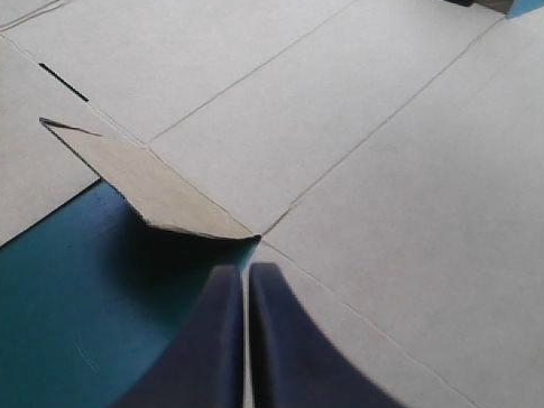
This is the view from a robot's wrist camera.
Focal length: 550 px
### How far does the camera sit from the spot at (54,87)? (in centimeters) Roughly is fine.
Roughly 38 centimeters from the viewpoint.

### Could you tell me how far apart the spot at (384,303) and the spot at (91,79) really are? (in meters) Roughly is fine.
Roughly 0.25 meters in a straight line.

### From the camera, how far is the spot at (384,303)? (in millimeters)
Somewhere near 289 millimeters.

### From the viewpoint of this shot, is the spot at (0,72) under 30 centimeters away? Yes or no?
No

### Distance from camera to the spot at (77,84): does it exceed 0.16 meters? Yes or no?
Yes

